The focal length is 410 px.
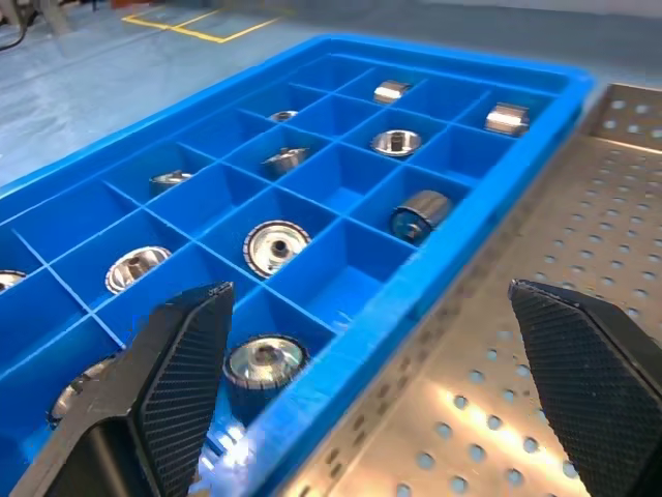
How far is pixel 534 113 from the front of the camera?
0.949 feet

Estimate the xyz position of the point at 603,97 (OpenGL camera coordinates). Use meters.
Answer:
(0.203, 0.111, -0.297)

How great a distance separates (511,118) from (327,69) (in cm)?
17.5

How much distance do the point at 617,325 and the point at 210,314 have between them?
7.7 cm

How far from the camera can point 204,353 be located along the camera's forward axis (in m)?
0.080

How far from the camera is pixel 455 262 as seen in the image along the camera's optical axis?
0.561 ft

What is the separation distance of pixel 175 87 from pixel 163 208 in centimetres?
31.2

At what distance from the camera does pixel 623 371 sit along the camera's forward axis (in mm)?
64

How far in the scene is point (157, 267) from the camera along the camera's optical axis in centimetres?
20.1

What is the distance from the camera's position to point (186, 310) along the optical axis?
7.8 cm

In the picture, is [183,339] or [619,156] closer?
[183,339]

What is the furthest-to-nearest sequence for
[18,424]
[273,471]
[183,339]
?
[18,424] → [273,471] → [183,339]

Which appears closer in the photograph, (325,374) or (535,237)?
(325,374)

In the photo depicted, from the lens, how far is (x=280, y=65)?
350 mm

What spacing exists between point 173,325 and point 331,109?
0.293 metres

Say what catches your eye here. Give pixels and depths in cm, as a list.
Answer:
- metal rollers (273,245): 22.5 cm

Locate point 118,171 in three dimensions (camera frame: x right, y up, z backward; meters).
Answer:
(-0.139, 0.051, -0.267)

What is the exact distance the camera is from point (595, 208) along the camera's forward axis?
0.258 meters
